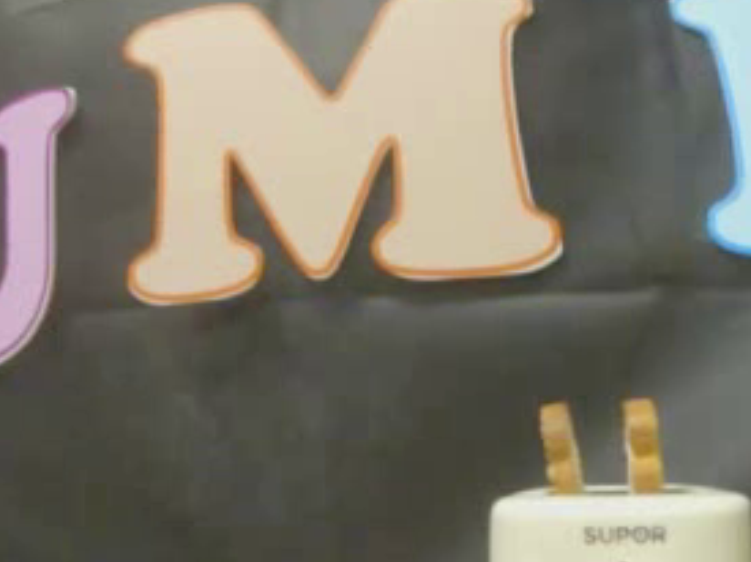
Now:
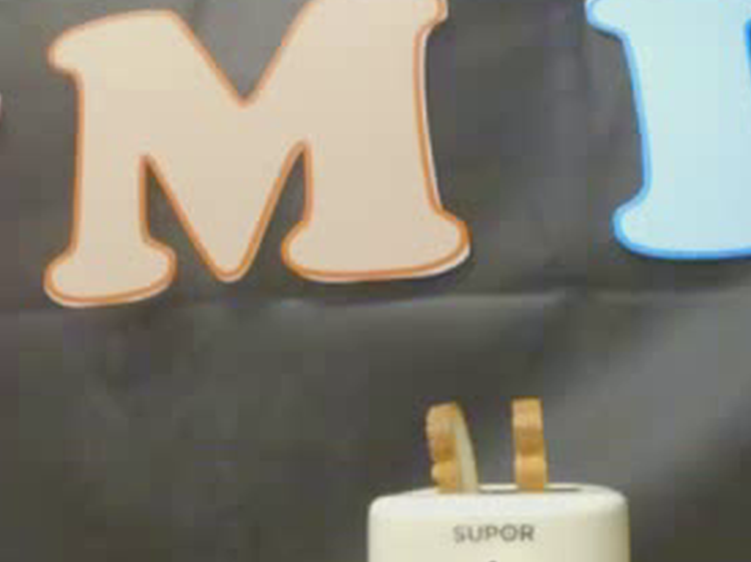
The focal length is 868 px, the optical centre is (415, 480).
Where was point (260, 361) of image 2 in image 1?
[350, 360]
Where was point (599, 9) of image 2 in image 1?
[683, 6]
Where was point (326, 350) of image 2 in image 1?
[418, 349]
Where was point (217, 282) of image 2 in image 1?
[305, 280]
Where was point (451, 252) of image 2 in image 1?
[545, 250]
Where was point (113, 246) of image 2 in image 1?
[198, 243]
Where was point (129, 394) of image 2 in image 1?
[215, 393]
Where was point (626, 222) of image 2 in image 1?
[720, 220]
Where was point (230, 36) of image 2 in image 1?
[311, 31]
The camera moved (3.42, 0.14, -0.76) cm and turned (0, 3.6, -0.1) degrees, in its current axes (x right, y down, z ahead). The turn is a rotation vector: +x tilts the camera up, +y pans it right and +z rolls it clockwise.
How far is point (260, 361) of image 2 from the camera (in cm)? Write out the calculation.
In image 1: (350, 360)
Lens distortion: too large to triangulate
Estimated depth ≈ 71.9 cm
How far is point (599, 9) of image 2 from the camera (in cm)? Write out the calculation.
In image 1: (683, 6)
Lens distortion: too large to triangulate
Estimated depth ≈ 65.4 cm
